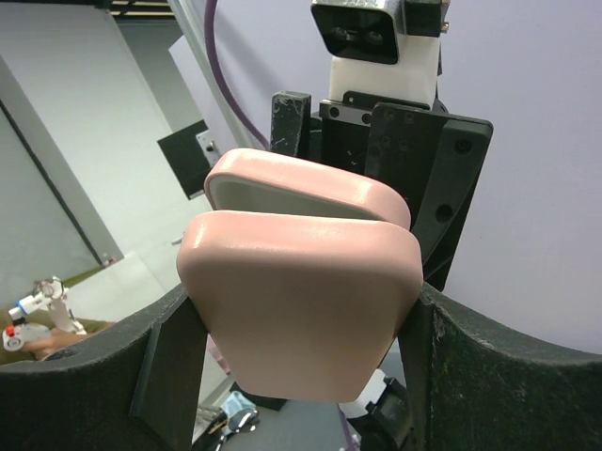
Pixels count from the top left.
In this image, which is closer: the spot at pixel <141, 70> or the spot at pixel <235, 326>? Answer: spot at pixel <235, 326>
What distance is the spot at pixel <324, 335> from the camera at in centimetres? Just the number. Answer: 12.3
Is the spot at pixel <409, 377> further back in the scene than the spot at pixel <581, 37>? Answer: no
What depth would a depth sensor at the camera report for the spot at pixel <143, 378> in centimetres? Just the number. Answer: 7.8
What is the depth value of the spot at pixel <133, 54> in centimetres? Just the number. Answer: 268.3
